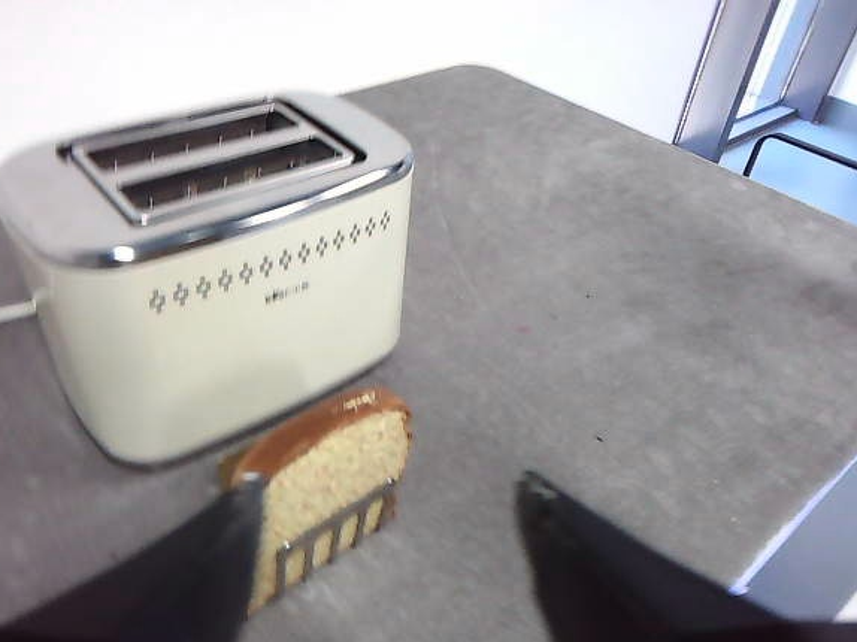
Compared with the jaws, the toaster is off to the left.
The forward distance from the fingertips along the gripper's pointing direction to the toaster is twenty-six centimetres.
